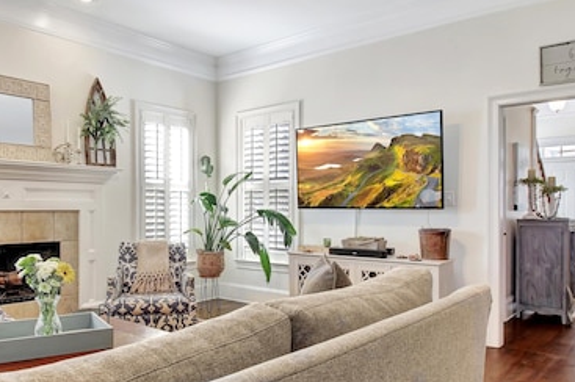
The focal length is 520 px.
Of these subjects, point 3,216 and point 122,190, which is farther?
point 122,190

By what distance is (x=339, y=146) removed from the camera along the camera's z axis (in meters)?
5.31

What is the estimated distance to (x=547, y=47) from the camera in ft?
14.4

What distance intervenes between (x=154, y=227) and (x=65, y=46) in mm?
2030

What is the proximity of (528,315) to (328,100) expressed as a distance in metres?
3.07

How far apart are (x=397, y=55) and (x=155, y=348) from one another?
15.0 ft

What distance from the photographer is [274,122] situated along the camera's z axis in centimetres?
592

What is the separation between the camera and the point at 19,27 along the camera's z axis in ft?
14.3

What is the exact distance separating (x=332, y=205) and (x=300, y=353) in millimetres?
4219

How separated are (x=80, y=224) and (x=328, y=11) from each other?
3069 millimetres

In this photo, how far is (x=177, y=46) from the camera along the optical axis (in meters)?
5.78

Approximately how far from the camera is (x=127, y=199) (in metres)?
5.22

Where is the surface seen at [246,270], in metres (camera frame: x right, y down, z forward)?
(-0.50, 0.95, 6.13)

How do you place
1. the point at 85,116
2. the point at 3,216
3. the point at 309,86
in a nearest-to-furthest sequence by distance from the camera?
1. the point at 3,216
2. the point at 85,116
3. the point at 309,86

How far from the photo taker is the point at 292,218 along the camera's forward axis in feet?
18.9

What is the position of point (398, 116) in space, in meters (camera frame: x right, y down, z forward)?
(0.97, -0.66, 4.96)

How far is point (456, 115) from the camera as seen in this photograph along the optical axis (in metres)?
4.81

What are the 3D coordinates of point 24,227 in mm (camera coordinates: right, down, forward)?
(-2303, 316, 4217)

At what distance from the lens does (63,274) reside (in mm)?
2230

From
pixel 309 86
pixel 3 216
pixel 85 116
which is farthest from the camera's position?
pixel 309 86

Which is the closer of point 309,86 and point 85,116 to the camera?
point 85,116

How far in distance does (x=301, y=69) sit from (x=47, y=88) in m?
2.65

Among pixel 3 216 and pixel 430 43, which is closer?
pixel 3 216
